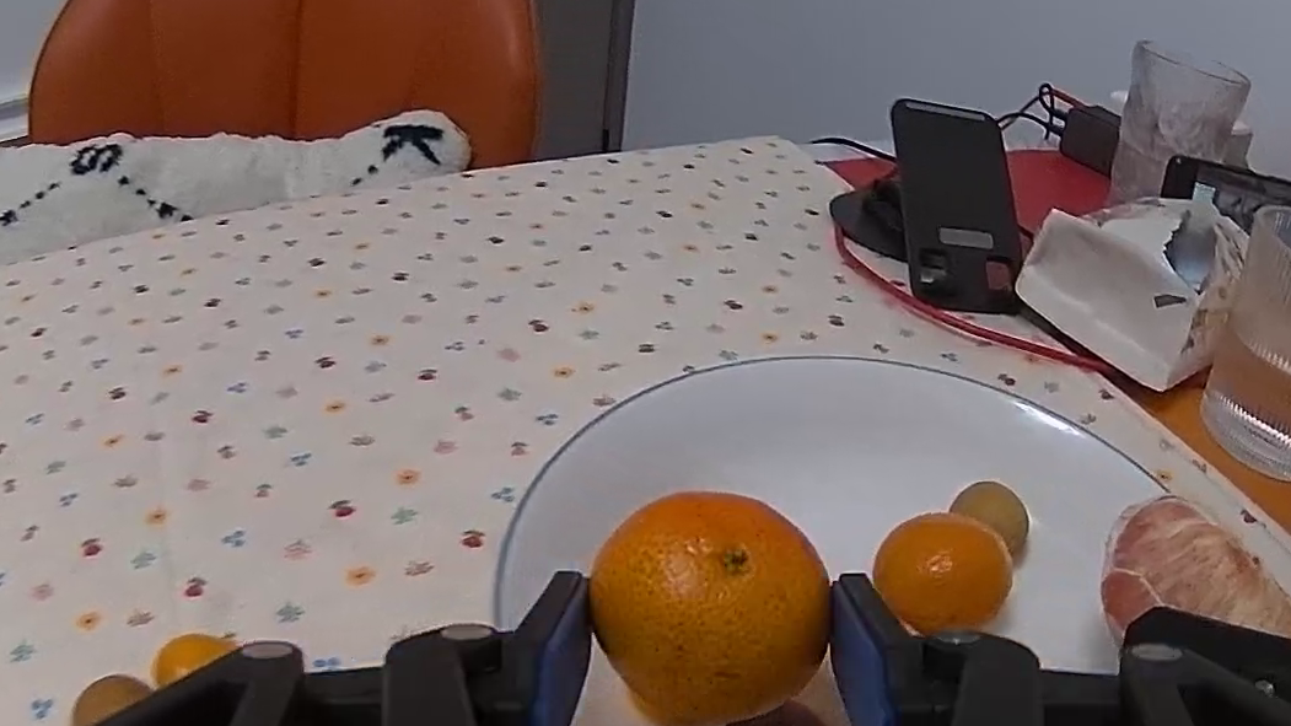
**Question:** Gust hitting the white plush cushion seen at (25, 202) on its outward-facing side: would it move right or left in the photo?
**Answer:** Right.

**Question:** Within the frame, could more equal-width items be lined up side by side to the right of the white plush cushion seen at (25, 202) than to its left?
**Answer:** Yes.

